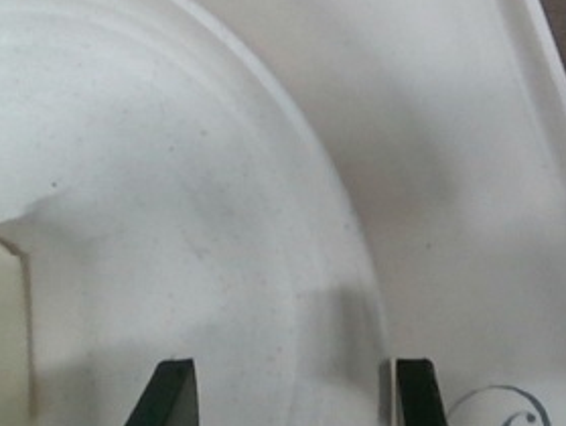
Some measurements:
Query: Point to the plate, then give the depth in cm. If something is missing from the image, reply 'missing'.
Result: x=157, y=153, 19.3cm
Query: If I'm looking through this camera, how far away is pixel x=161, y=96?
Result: 18.6cm
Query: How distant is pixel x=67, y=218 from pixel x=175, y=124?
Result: 3.9cm
